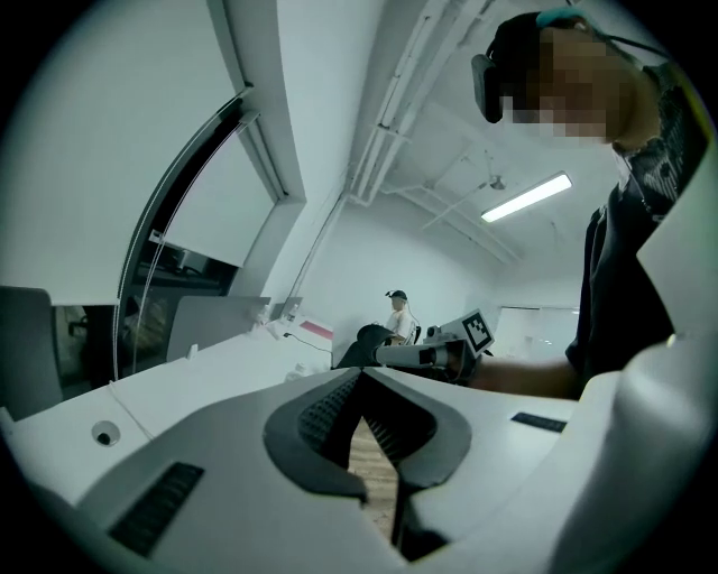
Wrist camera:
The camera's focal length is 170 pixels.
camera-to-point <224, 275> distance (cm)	99
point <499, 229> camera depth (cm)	243
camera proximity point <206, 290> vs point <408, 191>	point <206, 290>
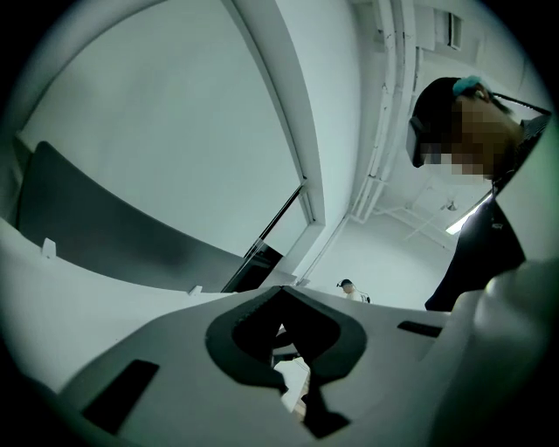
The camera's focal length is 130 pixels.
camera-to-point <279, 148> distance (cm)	67
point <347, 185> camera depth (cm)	160
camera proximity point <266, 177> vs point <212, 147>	point <212, 147>
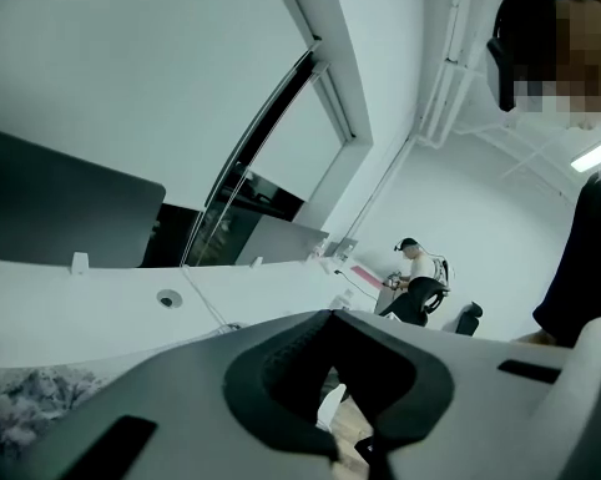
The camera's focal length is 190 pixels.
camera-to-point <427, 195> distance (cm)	205
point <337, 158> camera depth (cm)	124
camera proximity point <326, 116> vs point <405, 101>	point <326, 116>
